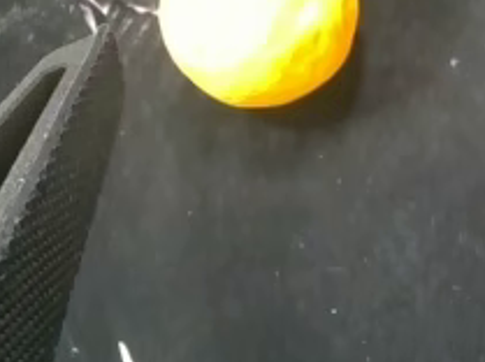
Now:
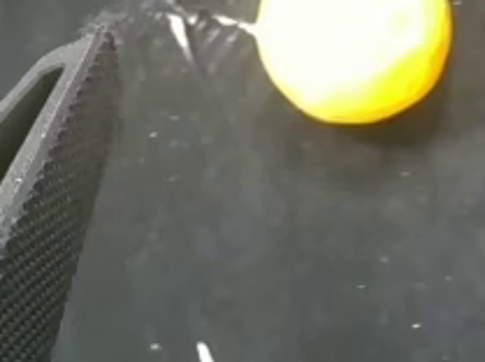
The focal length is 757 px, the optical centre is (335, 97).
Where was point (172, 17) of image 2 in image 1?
[86, 8]
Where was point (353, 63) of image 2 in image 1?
[254, 46]
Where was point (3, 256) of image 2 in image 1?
on the gripper
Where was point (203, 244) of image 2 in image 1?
[120, 242]
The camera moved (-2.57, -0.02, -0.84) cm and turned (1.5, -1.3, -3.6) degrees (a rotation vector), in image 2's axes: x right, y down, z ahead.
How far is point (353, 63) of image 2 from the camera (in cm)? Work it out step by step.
In image 1: (254, 46)
Lens distortion: small
With the camera's turn undone = (254, 46) rotated by (-1.5, 1.3, 3.6) degrees = (274, 62)
Shift in x = 274 - 353 = -79 px
Pixels from centre = 274 - 335 = -61 px
Depth = (focal length * move right - pixels from centre * move ahead) / shift = (757 * (-2.57) - (-61) * (-0.84)) / (-79) = (-1945.49 - 51.24) / (-79) = -1996.73 / (-79) = 25.3 cm
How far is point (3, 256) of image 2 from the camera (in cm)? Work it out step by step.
In image 1: it moves with the camera, so can't triangulate
Depth by eye: about 8.4 cm
